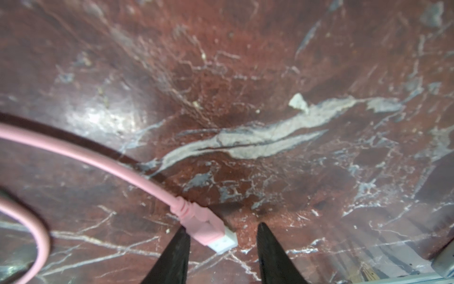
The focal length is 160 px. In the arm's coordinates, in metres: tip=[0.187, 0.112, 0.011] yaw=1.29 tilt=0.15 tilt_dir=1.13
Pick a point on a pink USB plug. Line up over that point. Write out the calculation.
Pink USB plug: pixel (205, 227)
Spot straight below the gripper: (221, 230)
Offset right in the picture ≈ -0.009 m
Offset up in the picture ≈ 0.008 m
Picture right, in the arm's axes = (cos(yaw), sin(yaw)) = (cos(1.29), sin(1.29)) = (0.277, 0.961)
Picture up, in the arm's axes = (-sin(yaw), cos(yaw)) = (-0.961, 0.277)
Move = offset right × picture right + offset up × picture up = -0.009 × (0.277, 0.961) + 0.008 × (-0.961, 0.277) = (-0.010, -0.006) m
Goal = tip + move = (0.187, 0.112) + (-0.010, -0.006) = (0.177, 0.106) m
Distance to move = √((-0.010)² + (-0.006)²) = 0.012 m
Lined up to begin with (within 0.02 m)? 0.012 < 0.02, so yes
